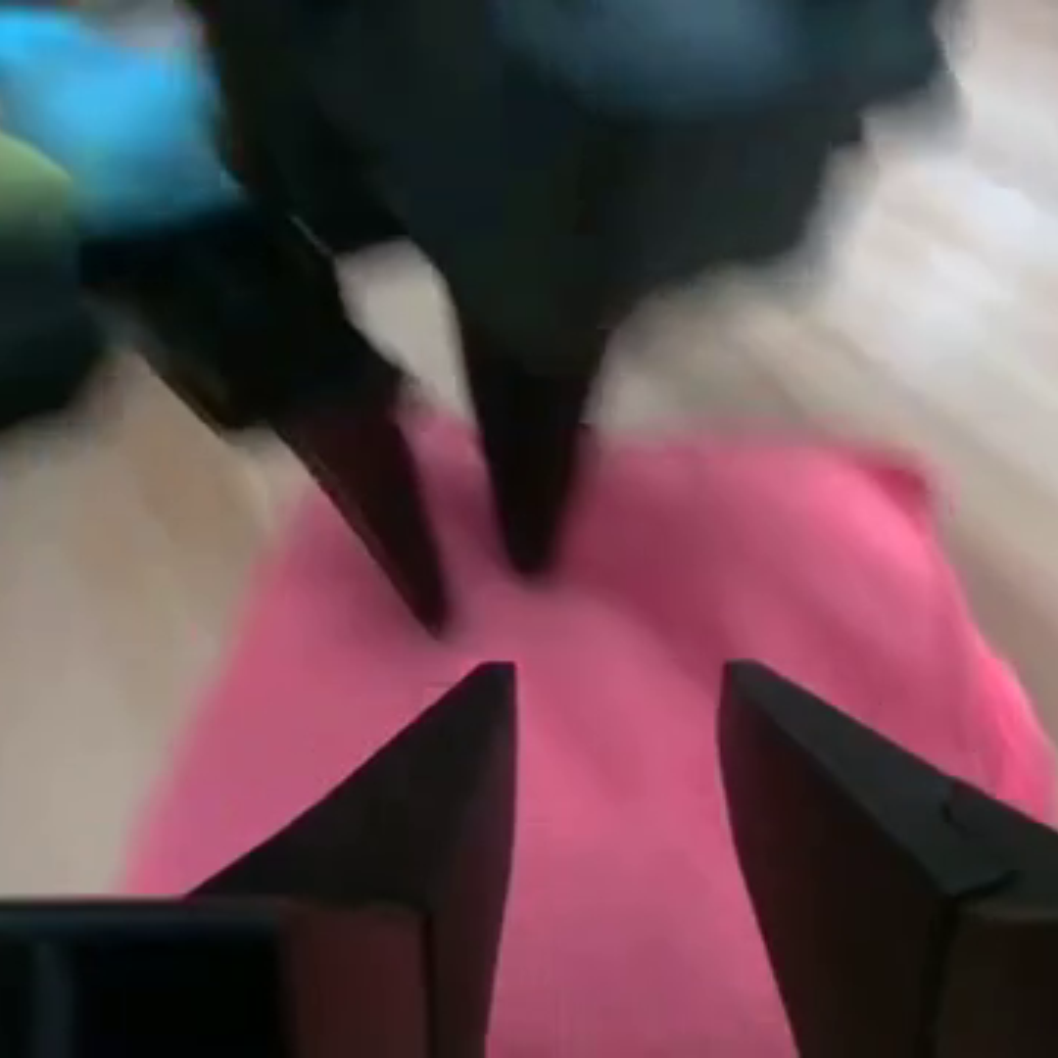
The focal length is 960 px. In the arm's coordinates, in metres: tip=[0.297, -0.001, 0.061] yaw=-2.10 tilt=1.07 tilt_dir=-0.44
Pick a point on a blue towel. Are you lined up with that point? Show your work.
Blue towel: pixel (101, 101)
Going straight down, the gripper lands at: (663, 906)
Error right in the picture ≈ -0.143 m
Error up in the picture ≈ 0.217 m
Picture right, in the arm's axes = (cos(yaw), sin(yaw)) = (cos(-2.10), sin(-2.10)) = (-0.505, -0.863)
Picture up, in the arm's axes = (-sin(yaw), cos(yaw)) = (0.863, -0.505)
Move = error right * picture right + error up * picture up = -0.143 * (-0.505, -0.863) + 0.217 * (0.863, -0.505) = (0.259, 0.014) m
Target = tip + move = (0.297, -0.001) + (0.259, 0.014) = (0.556, 0.013) m
Length of the move = sqrt(0.259^2 + 0.014^2) = 0.259 m
Lined up (within 0.02 m)? 0.259 >= 0.02, so no
